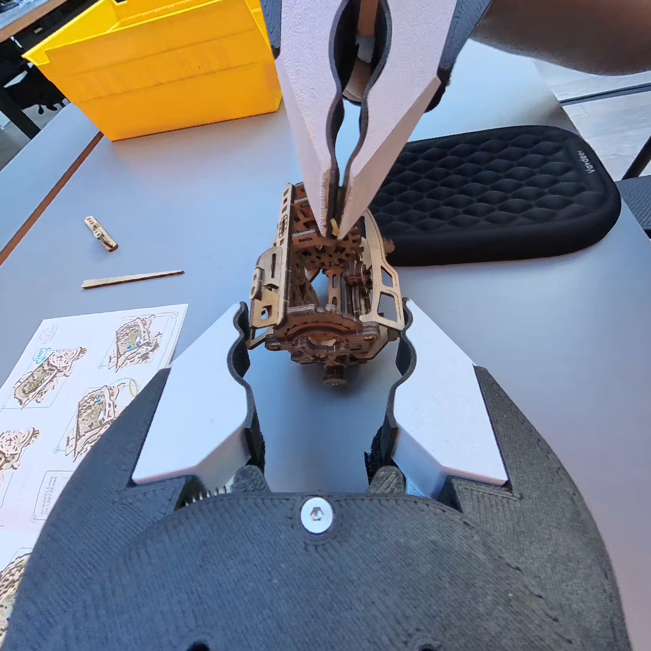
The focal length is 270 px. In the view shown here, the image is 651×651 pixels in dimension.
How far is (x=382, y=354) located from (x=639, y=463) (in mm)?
123

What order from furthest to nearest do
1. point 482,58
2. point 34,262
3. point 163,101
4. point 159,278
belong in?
point 163,101, point 482,58, point 34,262, point 159,278

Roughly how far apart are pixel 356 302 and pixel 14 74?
2.855 m

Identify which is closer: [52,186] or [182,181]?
[182,181]

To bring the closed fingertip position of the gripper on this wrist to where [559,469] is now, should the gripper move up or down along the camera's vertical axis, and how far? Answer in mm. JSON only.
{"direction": "down", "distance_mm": 46}

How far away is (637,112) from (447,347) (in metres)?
2.071

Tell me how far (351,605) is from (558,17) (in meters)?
0.321

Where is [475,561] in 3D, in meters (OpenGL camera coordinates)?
(0.024, -0.038, -0.045)

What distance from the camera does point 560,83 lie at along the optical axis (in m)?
1.479

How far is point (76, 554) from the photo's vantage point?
0.160 feet

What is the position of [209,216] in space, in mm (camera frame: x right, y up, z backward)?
(-116, 109, -273)

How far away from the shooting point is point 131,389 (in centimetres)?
18.8

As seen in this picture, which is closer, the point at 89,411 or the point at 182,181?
the point at 89,411

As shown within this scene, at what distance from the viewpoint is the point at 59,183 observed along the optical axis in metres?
0.374

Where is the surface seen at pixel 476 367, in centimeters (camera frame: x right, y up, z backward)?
(4.9, -1.4, -8.9)

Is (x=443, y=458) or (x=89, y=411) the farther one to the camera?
(x=89, y=411)

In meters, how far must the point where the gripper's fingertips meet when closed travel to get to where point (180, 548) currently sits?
0.121

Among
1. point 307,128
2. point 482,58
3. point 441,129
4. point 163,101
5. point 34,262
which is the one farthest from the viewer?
point 163,101

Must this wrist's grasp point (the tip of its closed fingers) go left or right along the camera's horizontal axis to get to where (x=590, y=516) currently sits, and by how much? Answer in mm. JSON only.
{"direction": "right", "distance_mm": 52}

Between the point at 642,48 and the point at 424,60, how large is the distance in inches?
9.61

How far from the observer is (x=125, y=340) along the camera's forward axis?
0.705 feet

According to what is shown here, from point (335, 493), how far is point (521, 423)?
10.1 centimetres

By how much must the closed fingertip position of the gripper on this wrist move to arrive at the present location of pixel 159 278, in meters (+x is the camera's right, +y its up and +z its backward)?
(-0.148, 0.027, -0.091)

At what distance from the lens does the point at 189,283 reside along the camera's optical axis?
23.2 cm

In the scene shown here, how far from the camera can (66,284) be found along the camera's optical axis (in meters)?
0.264

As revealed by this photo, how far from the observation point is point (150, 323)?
21.8 centimetres

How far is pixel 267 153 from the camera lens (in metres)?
0.307
